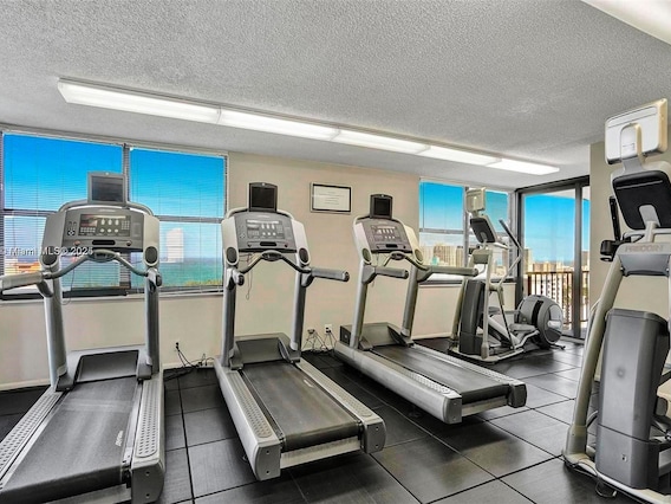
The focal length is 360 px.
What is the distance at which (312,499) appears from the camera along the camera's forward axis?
2.09m

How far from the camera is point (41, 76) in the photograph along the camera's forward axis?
8.32 feet

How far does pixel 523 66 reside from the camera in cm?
256

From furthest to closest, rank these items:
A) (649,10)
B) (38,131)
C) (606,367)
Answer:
(38,131) → (606,367) → (649,10)

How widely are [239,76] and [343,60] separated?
78cm

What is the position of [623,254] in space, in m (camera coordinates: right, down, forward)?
(1.78, 0.02, 2.33)

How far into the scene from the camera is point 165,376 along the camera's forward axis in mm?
3944

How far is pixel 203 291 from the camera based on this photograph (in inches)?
174

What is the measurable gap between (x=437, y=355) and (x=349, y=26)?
132 inches

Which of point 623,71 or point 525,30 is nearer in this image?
point 525,30

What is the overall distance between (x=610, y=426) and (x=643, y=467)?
22 centimetres

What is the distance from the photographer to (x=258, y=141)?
13.5 feet

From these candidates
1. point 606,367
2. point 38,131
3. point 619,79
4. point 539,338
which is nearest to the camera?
point 606,367

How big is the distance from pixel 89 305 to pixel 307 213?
2.83 m

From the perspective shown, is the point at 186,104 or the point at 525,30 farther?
the point at 186,104

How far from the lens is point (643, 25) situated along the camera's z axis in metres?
2.00

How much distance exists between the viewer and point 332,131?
12.3ft

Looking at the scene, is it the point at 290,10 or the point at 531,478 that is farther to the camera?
the point at 531,478

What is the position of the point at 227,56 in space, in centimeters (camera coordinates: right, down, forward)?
(-72, -129, 236)

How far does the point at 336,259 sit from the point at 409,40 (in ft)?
11.0

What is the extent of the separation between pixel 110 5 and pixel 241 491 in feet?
9.22

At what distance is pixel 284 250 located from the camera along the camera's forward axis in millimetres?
3450

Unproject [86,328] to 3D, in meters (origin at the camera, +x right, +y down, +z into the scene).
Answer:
(-2.72, 0.83, 3.83)
